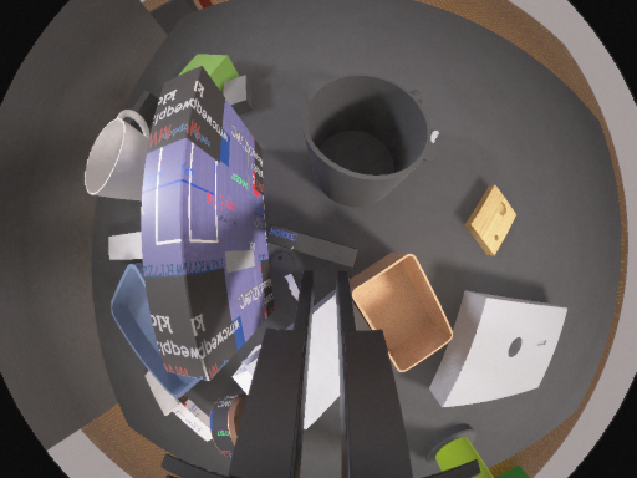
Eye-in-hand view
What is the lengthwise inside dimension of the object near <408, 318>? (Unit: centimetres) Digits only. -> 9.1
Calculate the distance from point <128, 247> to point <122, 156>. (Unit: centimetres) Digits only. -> 13.2
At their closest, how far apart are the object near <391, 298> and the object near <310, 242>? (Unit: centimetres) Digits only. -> 1.5
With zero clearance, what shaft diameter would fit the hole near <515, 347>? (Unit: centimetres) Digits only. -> 2.7
